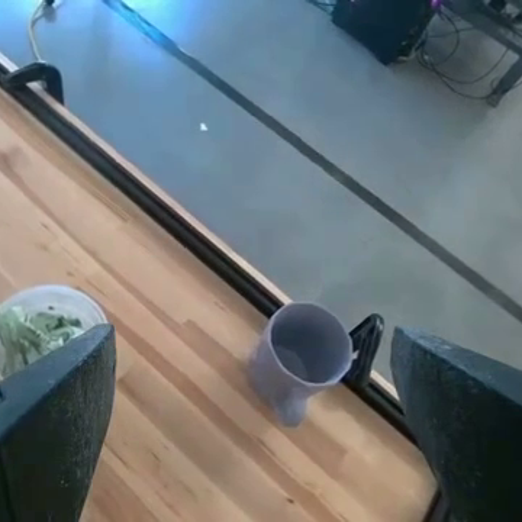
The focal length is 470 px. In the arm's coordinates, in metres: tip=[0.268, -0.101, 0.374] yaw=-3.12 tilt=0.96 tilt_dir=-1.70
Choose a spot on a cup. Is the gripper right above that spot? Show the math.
Cup: pixel (303, 354)
Spot straight below the gripper: (142, 514)
Offset right in the image: about 0.156 m
Offset up in the image: about 0.154 m
Image right, in the arm's axes = (cos(yaw), sin(yaw)) = (cos(-3.12), sin(-3.12)) = (-1.000, -0.022)
Image up, in the arm's axes = (-sin(yaw), cos(yaw)) = (0.022, -1.000)
Move = offset right * image right + offset up * image up = 0.156 * (-1.000, -0.022) + 0.154 * (0.022, -1.000) = (-0.153, -0.157) m
Goal = tip + move = (0.268, -0.101) + (-0.153, -0.157) = (0.115, -0.258) m
Length of the move = sqrt((-0.153)^2 + (-0.157)^2) = 0.219 m
Lined up (within 0.02 m)? 0.219 >= 0.02, so no
